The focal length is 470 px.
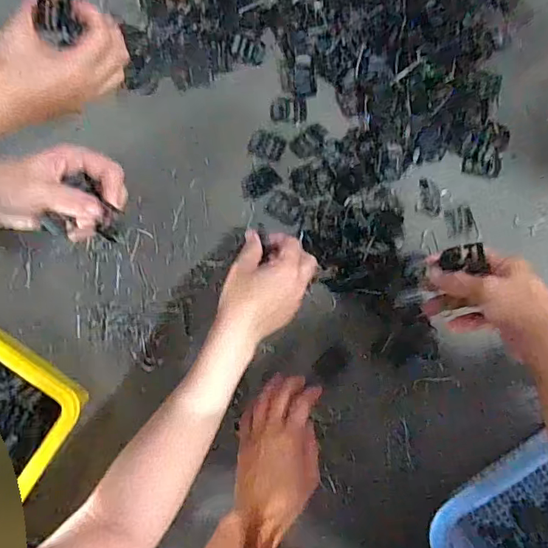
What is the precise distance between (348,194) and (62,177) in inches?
11.27

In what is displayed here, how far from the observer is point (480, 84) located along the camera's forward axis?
0.515 m

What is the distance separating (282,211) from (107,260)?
0.204 m

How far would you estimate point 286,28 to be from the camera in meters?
0.542

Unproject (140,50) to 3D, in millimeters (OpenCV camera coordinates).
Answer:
(-152, -254, 548)

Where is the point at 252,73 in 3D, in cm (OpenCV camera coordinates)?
(-2.4, -22.8, 54.5)

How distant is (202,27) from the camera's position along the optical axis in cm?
54.8

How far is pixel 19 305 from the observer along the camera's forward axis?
549 millimetres

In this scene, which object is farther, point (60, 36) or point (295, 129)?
point (295, 129)

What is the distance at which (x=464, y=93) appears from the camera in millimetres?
515

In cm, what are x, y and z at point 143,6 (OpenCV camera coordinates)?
(-15.0, -30.7, 55.4)

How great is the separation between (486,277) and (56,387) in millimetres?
387

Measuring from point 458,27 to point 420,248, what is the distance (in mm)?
243

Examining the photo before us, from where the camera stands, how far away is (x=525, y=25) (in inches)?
20.61

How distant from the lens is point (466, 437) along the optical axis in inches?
19.23

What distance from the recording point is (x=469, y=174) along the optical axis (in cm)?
52.1

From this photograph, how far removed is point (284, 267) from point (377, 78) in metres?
0.242

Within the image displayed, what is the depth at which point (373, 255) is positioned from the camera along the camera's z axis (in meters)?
0.514

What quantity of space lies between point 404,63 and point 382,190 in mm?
139
